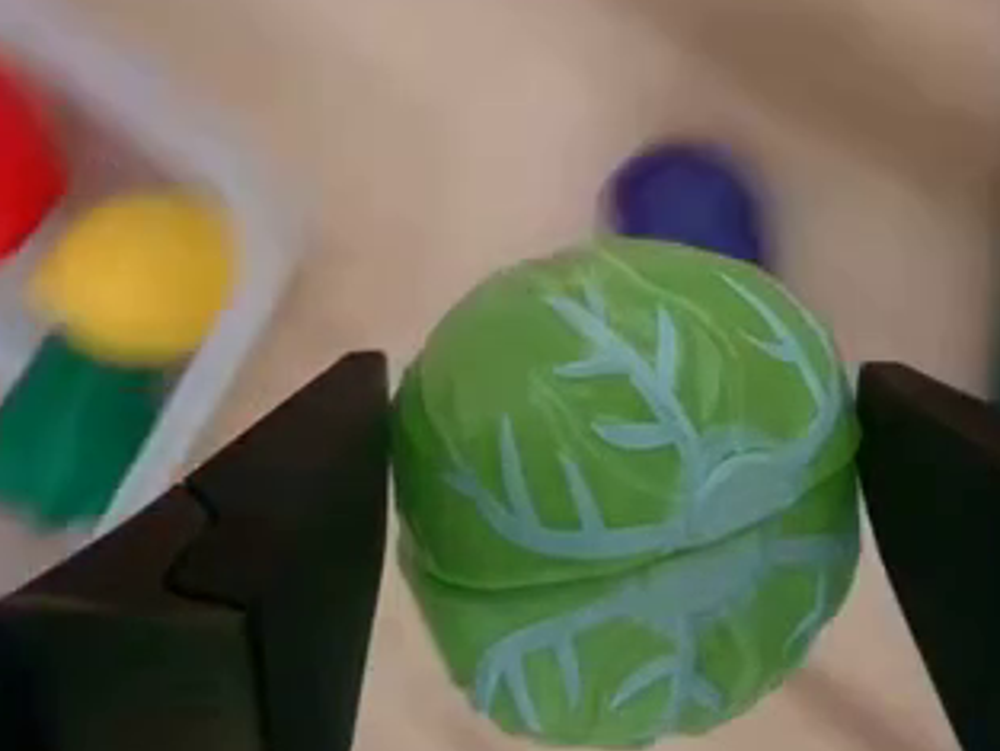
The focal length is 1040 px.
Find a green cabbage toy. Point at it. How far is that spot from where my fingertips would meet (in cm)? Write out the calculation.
Where the fingertips would meet: pixel (623, 409), depth ≈ 10.9 cm
Green cabbage toy: pixel (624, 484), depth ≈ 8.9 cm
Ahead = object depth - fingertip depth = 8.9 - 10.9 = -2.0 cm
Right of the fingertips ≈ -0.2 cm
Down from the fingertips ≈ 0.3 cm
Total distance = √(ahead² + right² + down²) = √((-2.0)² + (-0.2)² + 0.3²) = 2.0 cm
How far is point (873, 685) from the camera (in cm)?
27.3
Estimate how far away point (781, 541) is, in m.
0.095
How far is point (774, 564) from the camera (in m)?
0.095
